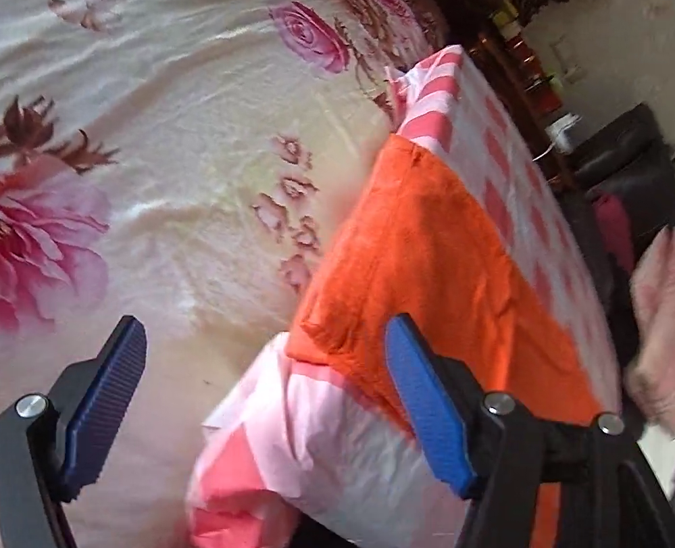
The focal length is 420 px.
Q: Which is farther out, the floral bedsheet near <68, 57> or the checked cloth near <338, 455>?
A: the floral bedsheet
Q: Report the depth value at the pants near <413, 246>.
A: 22.2cm
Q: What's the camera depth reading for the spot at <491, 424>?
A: 7.8cm
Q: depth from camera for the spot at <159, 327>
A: 23.6cm
